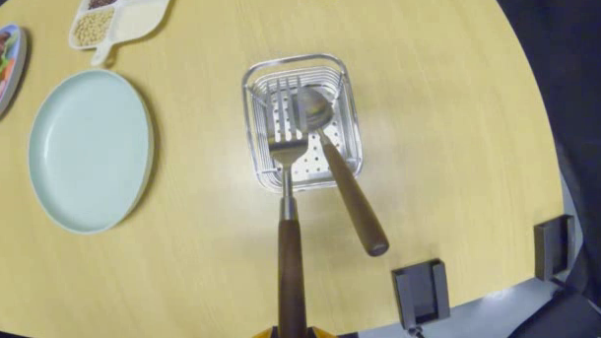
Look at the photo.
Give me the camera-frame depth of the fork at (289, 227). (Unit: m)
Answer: About 0.152 meters from the camera.
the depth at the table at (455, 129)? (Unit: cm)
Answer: The depth is 30.3 centimeters.
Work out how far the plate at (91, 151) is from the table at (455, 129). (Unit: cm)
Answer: Estimated: 41.7 centimeters.
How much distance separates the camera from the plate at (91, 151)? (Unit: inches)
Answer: Its depth is about 12.8 inches.
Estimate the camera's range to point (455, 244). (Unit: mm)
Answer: Maybe 298 millimeters.
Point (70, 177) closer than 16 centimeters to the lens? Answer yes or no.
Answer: no
